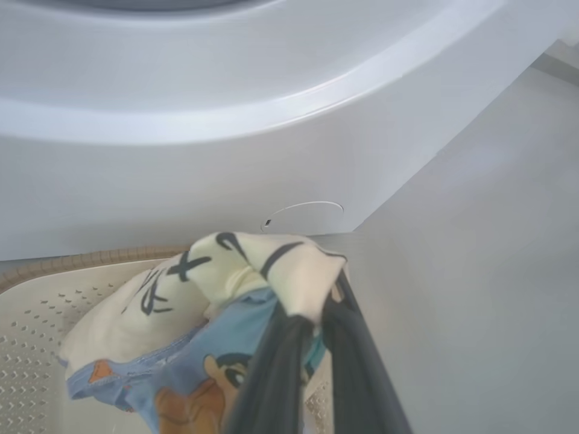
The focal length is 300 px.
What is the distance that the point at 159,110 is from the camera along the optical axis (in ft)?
0.65

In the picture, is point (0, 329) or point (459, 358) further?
point (459, 358)

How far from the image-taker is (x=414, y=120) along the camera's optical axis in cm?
22.9

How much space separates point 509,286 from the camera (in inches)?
21.09

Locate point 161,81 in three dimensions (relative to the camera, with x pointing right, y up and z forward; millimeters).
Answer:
(-75, 80, 179)

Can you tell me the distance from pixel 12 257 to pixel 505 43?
44.2 cm

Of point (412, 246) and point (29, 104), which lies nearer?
point (29, 104)

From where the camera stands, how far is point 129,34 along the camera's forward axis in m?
0.15

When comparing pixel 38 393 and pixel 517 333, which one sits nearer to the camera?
pixel 38 393

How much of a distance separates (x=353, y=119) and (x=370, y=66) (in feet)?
0.13

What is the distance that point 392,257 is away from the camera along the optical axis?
0.50 m

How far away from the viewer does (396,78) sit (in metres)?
0.19

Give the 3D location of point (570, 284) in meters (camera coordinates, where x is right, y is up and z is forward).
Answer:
(0.628, -0.154, 0.580)

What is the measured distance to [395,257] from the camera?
50.6 centimetres

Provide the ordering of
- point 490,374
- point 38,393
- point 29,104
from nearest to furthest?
point 29,104 → point 38,393 → point 490,374

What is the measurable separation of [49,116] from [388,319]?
1.489 ft

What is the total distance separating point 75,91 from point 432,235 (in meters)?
0.56

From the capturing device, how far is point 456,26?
0.17m

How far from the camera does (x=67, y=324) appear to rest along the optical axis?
27.1 centimetres

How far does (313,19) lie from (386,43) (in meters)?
0.05

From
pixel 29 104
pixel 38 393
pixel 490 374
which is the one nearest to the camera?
pixel 29 104

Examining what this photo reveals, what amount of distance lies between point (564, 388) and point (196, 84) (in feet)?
2.38

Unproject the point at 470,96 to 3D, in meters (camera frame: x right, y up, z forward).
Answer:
(0.141, 0.095, 0.212)
